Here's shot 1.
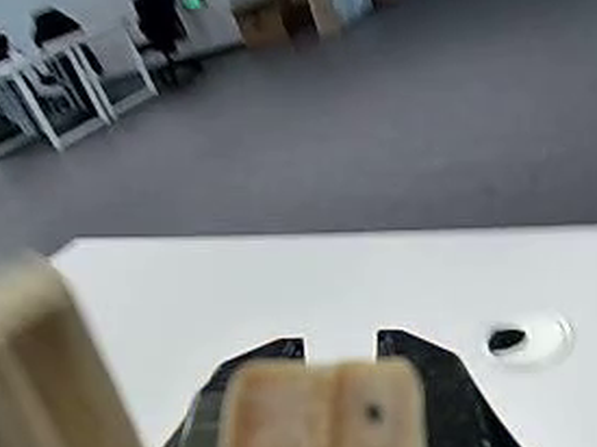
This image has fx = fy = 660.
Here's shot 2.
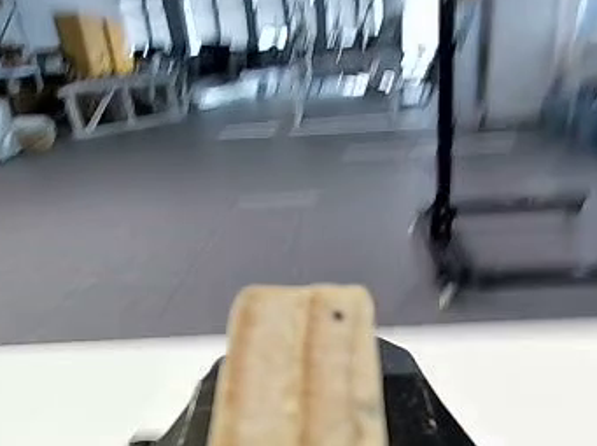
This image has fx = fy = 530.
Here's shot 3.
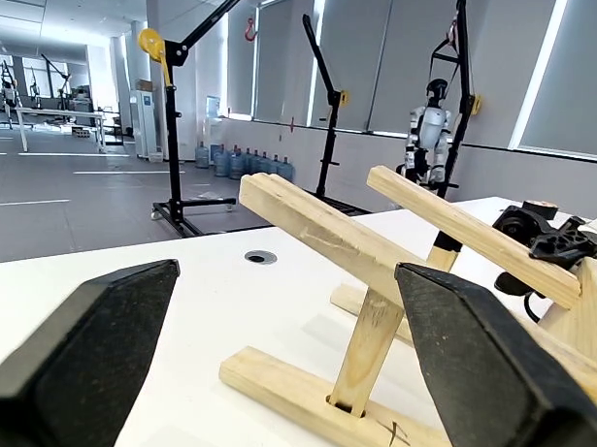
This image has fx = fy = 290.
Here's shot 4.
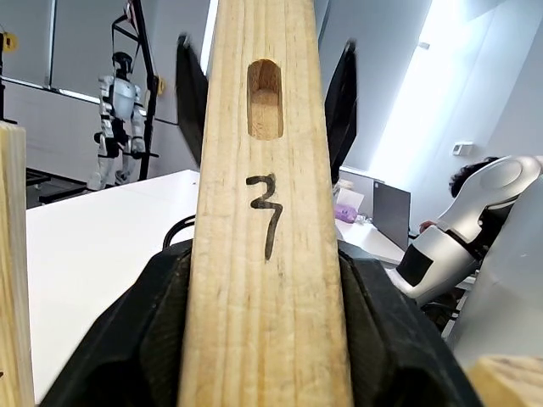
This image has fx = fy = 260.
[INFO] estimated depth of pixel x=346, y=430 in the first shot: 2 inches
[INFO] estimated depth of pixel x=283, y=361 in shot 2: 3 inches
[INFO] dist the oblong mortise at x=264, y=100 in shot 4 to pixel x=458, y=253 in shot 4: 14 inches
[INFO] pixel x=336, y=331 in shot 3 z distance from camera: 13 inches
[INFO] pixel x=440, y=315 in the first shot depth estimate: 17 inches
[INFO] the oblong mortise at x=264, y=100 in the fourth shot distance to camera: 4 inches
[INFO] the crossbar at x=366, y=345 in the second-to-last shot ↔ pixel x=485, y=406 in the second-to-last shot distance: 6 inches
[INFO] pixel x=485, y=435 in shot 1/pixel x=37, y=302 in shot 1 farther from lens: pixel x=37, y=302 in shot 1
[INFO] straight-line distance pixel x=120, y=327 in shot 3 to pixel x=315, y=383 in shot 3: 8 inches
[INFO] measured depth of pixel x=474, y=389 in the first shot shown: 3 inches
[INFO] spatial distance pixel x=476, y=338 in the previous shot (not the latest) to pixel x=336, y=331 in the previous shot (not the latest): 11 inches
